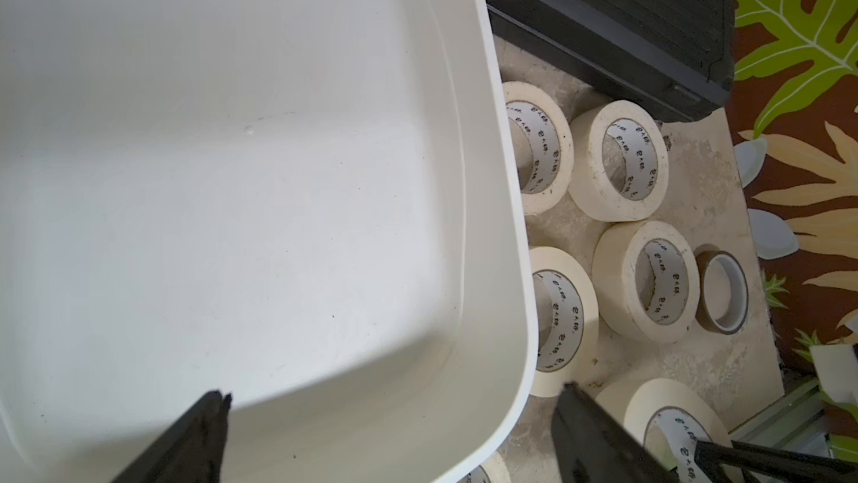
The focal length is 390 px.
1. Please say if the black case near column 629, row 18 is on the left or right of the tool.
Right
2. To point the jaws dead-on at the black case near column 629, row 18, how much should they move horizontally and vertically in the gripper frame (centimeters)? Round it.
Right 22 cm, up 6 cm
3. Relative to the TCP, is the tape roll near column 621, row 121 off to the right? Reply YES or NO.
YES
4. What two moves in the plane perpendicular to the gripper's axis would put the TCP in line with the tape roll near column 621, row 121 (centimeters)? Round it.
Right 24 cm, down 3 cm
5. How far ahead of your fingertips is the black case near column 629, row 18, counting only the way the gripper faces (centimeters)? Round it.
33 cm
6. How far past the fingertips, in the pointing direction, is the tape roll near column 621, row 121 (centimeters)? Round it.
34 cm
